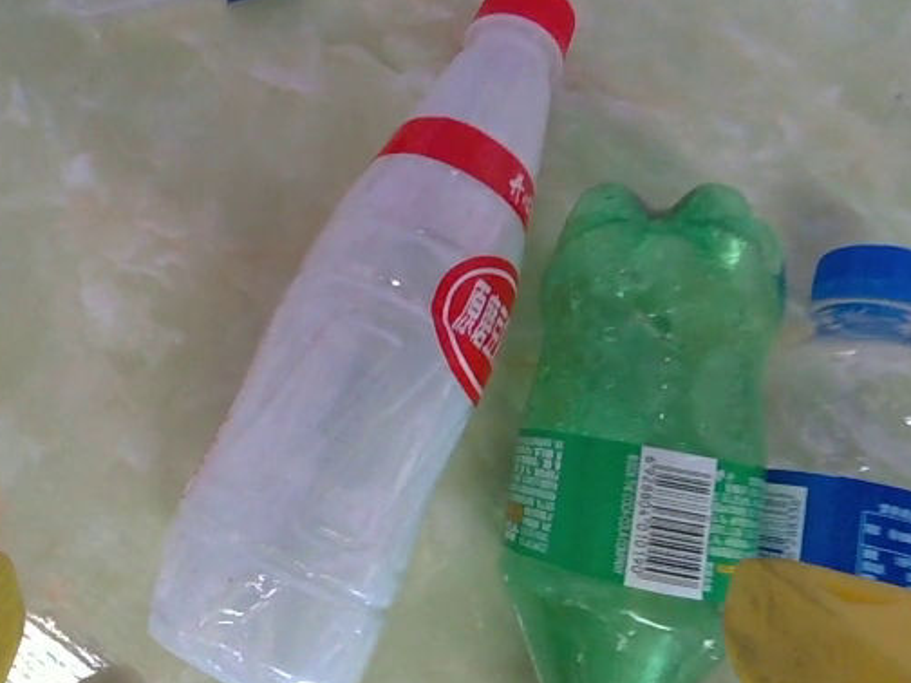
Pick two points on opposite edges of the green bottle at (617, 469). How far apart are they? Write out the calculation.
Actual size ~ 5.9 cm
Opposite edges: (514, 456), (765, 488)
Size in the image = sqrt((765 - 514)**2 + (488 - 456)**2) = 253 px
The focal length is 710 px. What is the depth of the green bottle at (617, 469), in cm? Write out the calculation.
Distance from the camera = focal length * actual size / size in the image = 710 * 5.9 / 253 = 16.6 cm
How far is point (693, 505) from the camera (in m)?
0.16
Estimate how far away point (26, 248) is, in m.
0.21
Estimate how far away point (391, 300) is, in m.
0.17
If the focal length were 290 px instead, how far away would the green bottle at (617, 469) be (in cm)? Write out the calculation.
Distance from the camera = focal length * actual size / size in the image = 290 * 5.9 / 253 = 6.8 cm
